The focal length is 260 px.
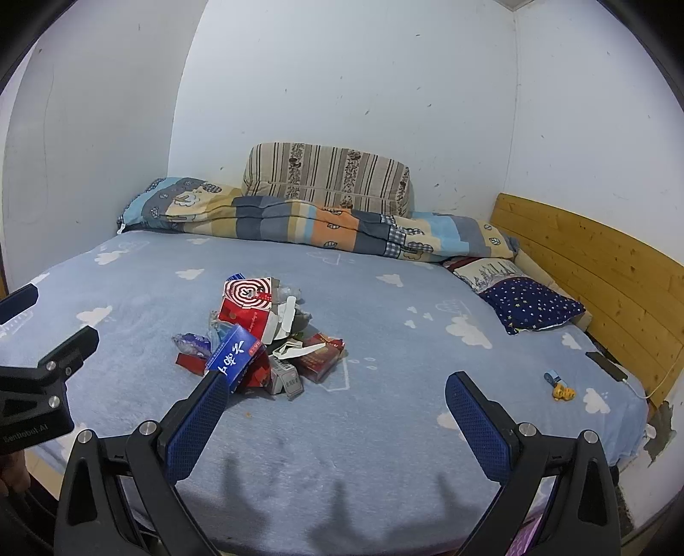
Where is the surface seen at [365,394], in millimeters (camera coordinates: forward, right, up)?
(366, 43, -147)

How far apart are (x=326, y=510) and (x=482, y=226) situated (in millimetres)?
1160

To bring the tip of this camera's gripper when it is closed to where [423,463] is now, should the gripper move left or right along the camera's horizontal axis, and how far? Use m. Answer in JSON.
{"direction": "right", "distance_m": 0.107}

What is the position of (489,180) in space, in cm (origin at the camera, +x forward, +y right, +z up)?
(125.6, 90.7, 67.2)

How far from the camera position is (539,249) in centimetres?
92.7

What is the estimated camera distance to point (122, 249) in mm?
709

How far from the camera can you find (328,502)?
0.214 m

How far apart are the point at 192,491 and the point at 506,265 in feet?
3.747

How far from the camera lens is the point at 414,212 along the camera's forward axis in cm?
129.8

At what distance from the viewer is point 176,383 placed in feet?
1.007

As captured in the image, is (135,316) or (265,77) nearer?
(135,316)

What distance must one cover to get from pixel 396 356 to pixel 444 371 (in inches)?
3.76

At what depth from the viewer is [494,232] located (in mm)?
992

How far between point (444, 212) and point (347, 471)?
142.1 centimetres

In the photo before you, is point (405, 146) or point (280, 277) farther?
point (405, 146)

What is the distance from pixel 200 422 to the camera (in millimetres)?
77

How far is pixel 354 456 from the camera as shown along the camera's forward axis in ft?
0.881

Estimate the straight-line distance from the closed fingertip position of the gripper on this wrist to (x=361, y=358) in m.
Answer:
0.324

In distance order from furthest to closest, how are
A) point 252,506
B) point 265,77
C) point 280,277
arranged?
point 265,77 > point 280,277 > point 252,506

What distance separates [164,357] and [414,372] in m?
0.416

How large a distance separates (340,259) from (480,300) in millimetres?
507

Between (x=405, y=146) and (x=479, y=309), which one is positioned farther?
(x=405, y=146)

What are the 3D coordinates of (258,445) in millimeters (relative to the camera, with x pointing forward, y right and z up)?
(260, -91, -177)

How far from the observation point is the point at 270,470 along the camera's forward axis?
0.235 meters

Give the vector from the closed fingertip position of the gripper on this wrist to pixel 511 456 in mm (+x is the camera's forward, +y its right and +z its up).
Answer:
(-76, 51, -12)

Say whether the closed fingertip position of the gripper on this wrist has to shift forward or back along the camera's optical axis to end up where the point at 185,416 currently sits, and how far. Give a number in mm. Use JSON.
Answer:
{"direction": "back", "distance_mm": 58}

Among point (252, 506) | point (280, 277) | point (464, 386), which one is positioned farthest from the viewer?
point (280, 277)
